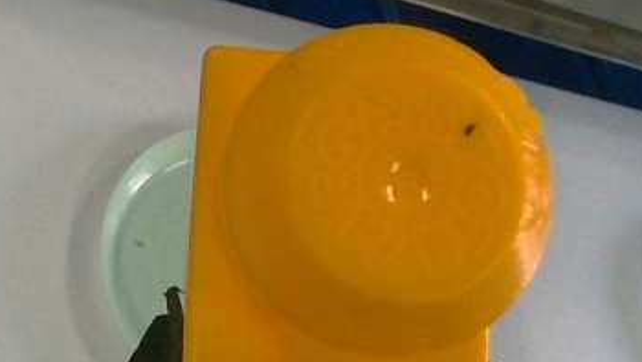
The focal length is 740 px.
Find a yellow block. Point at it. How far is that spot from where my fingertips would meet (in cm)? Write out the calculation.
Where the fingertips would meet: pixel (291, 345), depth ~ 10.0 cm
Yellow block: pixel (371, 212), depth ~ 6.0 cm
Ahead = object depth - fingertip depth = 6.0 - 10.0 = -4.0 cm
Right of the fingertips ~ 0.3 cm
Down from the fingertips ~ -2.0 cm
Straight-line distance = sqrt(ahead**2 + right**2 + down**2) = sqrt((-4.0)**2 + 0.3**2 + (-2.0)**2) = 4.5 cm
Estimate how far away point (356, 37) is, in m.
0.066
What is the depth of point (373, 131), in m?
0.061
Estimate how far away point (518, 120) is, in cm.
6.4
